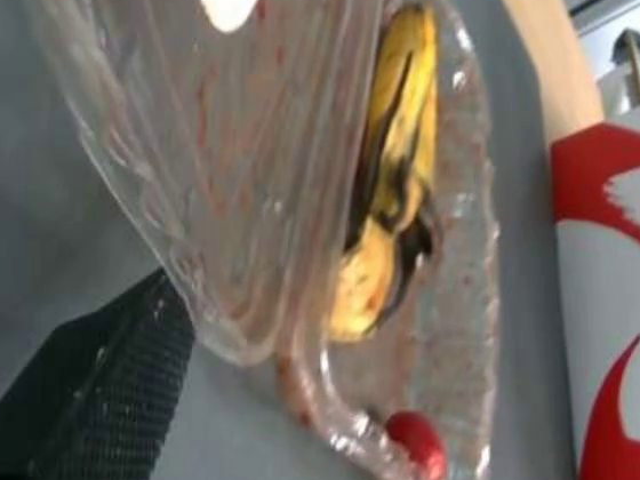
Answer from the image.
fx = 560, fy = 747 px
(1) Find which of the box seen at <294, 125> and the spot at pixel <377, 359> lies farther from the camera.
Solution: spot at pixel <377, 359>
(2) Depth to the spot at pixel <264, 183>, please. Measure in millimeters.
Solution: 170
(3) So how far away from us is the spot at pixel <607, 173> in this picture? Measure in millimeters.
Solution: 423
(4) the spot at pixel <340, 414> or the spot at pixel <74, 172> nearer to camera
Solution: spot at pixel <74, 172>
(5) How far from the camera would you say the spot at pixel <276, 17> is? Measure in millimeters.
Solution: 185
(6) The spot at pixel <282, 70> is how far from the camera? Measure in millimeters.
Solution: 182
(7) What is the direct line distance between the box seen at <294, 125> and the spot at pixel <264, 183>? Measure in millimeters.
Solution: 20
